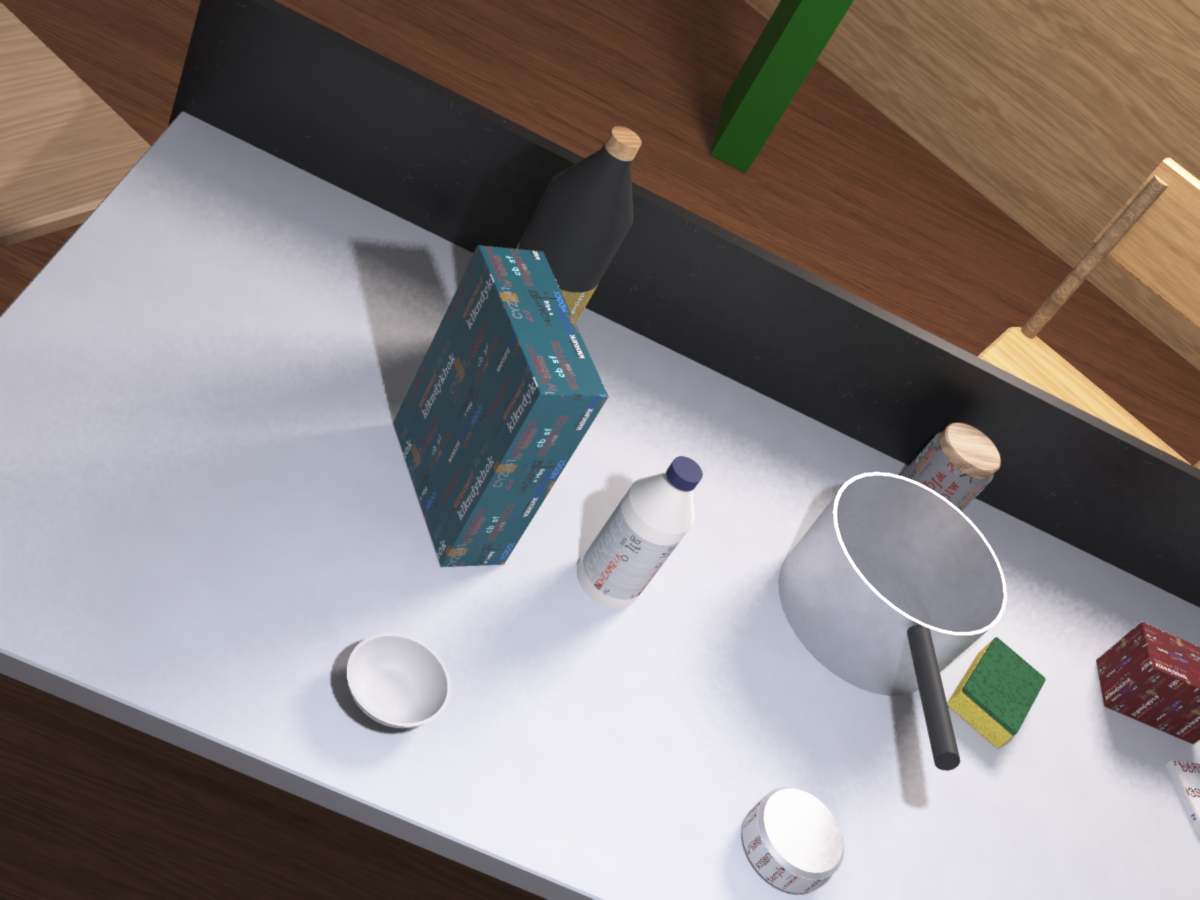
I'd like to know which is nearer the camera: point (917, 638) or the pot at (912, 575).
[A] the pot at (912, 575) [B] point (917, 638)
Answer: [B] point (917, 638)
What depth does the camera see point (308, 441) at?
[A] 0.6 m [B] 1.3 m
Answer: [B] 1.3 m
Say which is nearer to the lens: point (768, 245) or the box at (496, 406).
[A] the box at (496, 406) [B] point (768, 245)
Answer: [A] the box at (496, 406)
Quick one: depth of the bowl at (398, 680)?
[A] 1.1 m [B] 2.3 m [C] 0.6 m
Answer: [A] 1.1 m
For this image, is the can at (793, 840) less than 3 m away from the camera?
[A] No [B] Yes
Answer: [B] Yes
